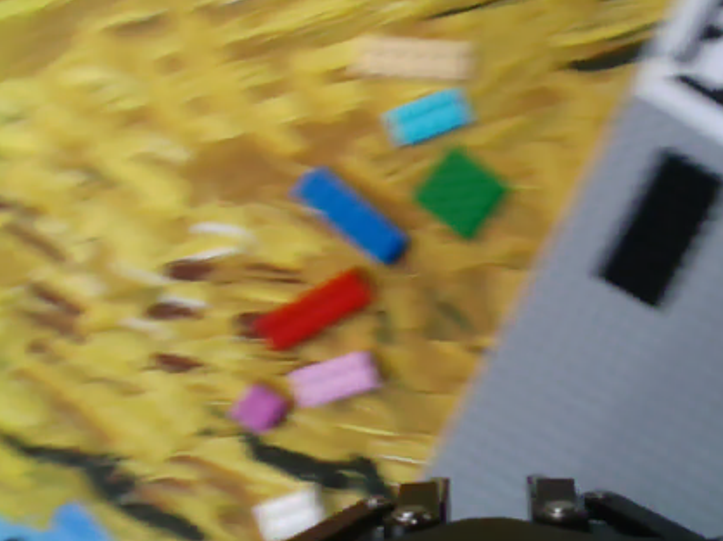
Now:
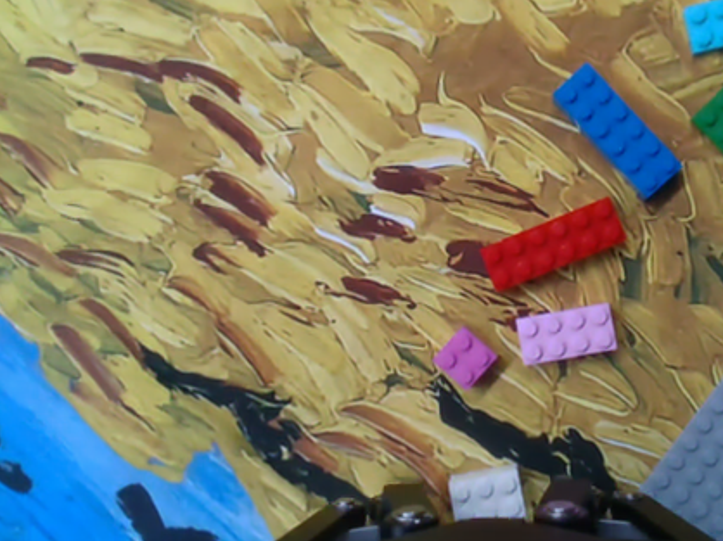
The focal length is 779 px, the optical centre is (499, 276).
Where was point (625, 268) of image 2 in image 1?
[376, 319]
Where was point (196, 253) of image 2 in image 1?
[27, 349]
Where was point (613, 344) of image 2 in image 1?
[375, 381]
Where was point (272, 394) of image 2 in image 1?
[106, 455]
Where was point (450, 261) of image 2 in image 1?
[236, 331]
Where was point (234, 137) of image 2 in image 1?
[46, 252]
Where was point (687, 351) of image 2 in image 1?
[433, 378]
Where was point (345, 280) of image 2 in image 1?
[152, 357]
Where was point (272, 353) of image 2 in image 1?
[102, 422]
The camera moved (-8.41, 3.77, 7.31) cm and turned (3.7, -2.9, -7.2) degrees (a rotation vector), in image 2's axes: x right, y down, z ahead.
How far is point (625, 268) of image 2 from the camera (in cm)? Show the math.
In image 1: (376, 319)
Lens distortion: small
Without the rotation = (376, 319) rotated by (-3.7, 2.9, 7.2) degrees = (408, 356)
Parallax in x = 408 - 625 = -217 px
Pixels from centre = 408 - 499 = -91 px
Depth = (focal length * move right - pixels from centre * move ahead) / parallax = (779 * (-8.41) - (-91) * 7.31) / (-217) = (-6551.39 - (-665.21)) / (-217) = -5886.18 / (-217) = 27.1 cm
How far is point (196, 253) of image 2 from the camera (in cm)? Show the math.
In image 1: (27, 349)
Lens distortion: small
Without the rotation = (27, 349) rotated by (-3.7, 2.9, 7.2) degrees = (68, 341)
Parallax in x = 68 - 196 = -128 px
Pixels from centre = 68 - 499 = -431 px
Depth = (focal length * move right - pixels from centre * move ahead) / parallax = (779 * (-8.41) - (-431) * 7.31) / (-128) = (-6551.39 - (-3150.61)) / (-128) = -3400.78 / (-128) = 26.6 cm
